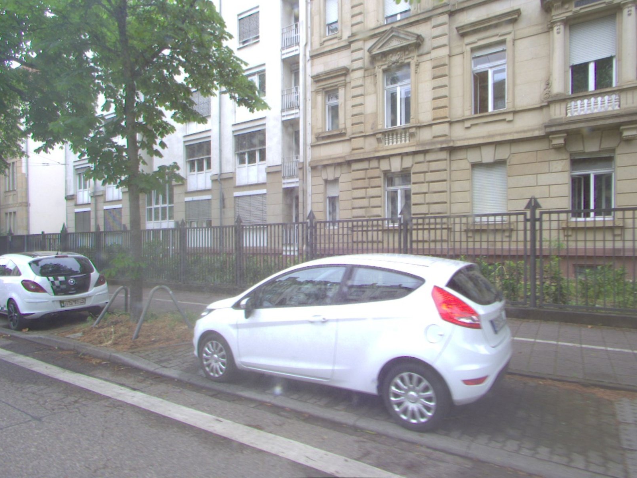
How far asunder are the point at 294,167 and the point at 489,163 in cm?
839

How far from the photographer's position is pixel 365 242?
1549 centimetres

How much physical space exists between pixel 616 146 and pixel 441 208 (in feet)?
17.4

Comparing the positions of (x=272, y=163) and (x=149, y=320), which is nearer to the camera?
(x=149, y=320)

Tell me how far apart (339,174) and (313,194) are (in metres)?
1.51

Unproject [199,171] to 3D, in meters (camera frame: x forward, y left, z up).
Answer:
(22.48, 6.67, 3.66)

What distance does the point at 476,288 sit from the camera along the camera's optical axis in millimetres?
4079

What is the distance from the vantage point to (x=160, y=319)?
23.9 feet

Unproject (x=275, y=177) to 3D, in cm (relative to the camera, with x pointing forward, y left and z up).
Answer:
(1833, 199, 275)

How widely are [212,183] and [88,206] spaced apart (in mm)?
12389

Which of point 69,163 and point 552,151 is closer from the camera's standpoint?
point 552,151

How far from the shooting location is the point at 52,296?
8017mm

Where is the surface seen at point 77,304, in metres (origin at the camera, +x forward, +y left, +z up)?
(8.38, 5.01, -1.31)

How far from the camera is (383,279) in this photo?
4.48 metres

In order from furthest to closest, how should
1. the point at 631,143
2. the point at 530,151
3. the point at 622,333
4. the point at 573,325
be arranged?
the point at 530,151 → the point at 631,143 → the point at 573,325 → the point at 622,333

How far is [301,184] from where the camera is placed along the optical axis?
1748cm

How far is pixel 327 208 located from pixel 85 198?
20.3 meters

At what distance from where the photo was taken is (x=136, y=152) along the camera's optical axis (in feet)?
23.4

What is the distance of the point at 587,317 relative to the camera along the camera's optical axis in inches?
256

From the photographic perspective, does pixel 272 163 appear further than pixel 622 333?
Yes

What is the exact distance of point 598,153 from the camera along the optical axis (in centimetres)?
1147

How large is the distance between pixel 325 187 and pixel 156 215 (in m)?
14.4

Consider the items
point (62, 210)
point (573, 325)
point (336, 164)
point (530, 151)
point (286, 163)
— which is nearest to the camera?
point (573, 325)
